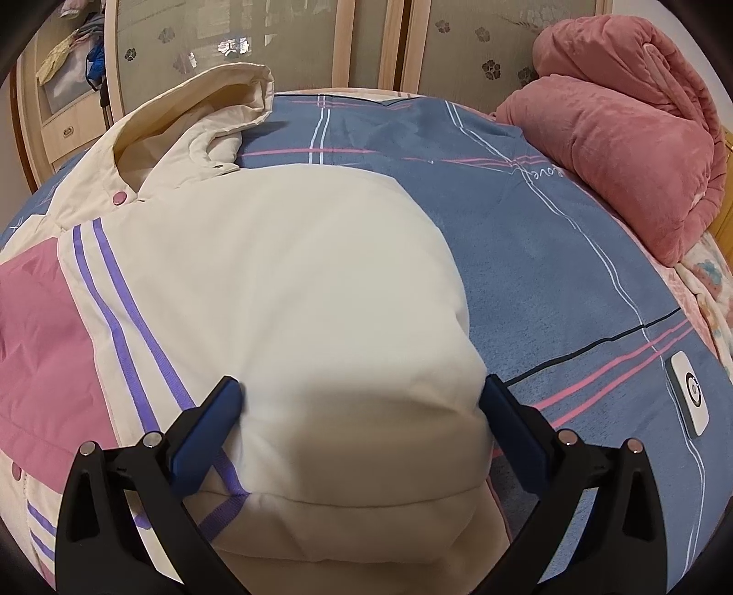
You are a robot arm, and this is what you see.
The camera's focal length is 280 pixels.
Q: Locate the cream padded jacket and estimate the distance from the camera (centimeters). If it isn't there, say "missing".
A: column 284, row 293, 11 cm
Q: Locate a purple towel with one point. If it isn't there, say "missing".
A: missing
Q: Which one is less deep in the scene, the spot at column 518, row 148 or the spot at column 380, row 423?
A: spot at column 380, row 423
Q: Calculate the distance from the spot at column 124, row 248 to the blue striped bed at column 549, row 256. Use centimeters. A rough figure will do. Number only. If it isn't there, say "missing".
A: 34
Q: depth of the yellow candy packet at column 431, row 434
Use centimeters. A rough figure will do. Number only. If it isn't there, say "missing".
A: missing
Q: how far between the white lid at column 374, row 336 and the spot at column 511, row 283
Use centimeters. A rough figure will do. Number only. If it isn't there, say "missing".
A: missing
